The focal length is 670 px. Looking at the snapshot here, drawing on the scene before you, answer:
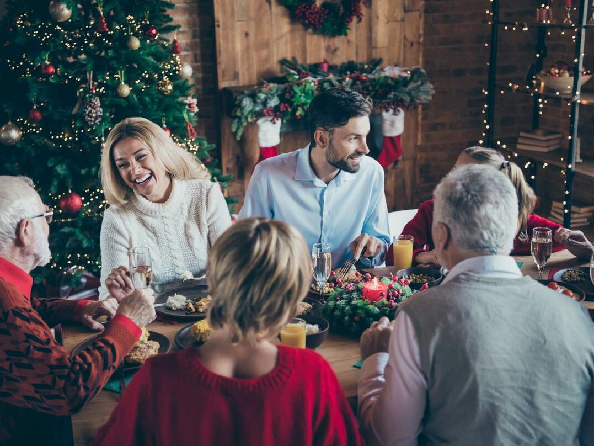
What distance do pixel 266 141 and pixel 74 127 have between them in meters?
1.50

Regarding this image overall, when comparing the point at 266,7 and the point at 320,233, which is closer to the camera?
the point at 320,233

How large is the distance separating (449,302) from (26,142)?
9.41 feet

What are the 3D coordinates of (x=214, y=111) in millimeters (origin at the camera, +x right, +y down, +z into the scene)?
(-612, -828, 4987)

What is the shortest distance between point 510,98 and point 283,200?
11.2ft

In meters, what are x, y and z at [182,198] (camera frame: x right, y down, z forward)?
(-0.47, -0.10, 2.75)

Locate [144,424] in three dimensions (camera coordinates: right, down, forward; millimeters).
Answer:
(-305, 401, 1335)

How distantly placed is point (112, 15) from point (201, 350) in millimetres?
2828

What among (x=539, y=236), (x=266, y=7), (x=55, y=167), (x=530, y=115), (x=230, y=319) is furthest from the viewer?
(x=530, y=115)

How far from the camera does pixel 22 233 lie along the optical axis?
70.1 inches

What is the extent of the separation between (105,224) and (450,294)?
159 cm

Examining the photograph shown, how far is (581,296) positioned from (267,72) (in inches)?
128

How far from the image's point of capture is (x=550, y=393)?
1.45 metres

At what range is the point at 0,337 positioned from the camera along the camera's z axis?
5.31ft

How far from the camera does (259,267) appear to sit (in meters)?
1.26

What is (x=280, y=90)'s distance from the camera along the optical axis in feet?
15.3

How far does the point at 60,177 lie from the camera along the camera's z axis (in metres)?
3.57

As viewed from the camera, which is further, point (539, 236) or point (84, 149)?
point (84, 149)

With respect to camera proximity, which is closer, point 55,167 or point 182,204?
point 182,204

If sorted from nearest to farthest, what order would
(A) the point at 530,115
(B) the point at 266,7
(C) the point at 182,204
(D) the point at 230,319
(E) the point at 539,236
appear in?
(D) the point at 230,319
(E) the point at 539,236
(C) the point at 182,204
(B) the point at 266,7
(A) the point at 530,115

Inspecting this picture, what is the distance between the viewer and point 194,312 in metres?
2.12

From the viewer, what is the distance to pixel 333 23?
4.94 metres

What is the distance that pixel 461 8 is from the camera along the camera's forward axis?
5.40 meters
